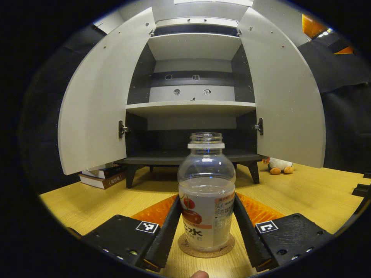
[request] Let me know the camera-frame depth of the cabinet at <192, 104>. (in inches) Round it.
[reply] 14
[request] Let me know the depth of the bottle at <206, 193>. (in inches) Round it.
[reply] 4
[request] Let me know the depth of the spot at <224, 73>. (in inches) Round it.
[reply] 24
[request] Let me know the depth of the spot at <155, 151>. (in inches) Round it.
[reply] 21
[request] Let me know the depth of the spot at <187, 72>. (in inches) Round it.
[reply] 24
